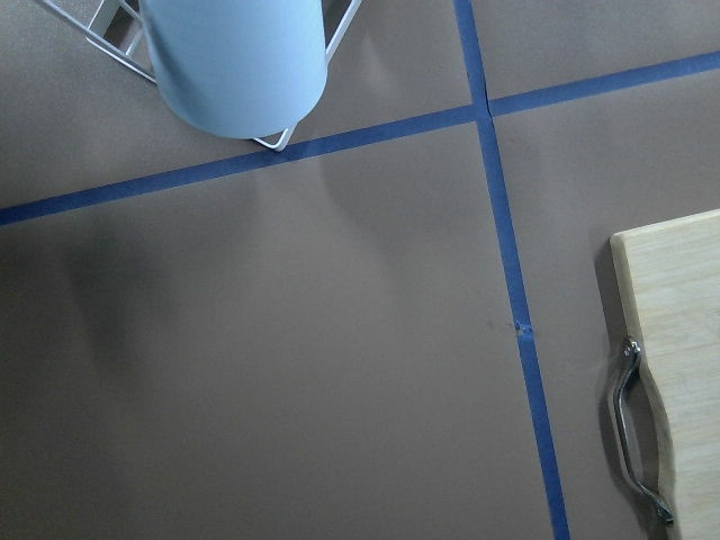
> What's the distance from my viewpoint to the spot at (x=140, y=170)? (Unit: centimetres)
32
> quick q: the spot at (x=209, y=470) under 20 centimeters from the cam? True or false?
False
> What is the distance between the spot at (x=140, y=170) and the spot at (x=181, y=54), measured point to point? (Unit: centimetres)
15
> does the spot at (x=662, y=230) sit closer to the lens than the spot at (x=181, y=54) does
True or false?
False
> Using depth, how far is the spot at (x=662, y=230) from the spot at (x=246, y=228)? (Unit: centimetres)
24
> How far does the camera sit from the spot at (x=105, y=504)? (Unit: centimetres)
33
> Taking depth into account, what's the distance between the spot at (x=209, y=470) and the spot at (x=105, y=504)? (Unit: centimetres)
7
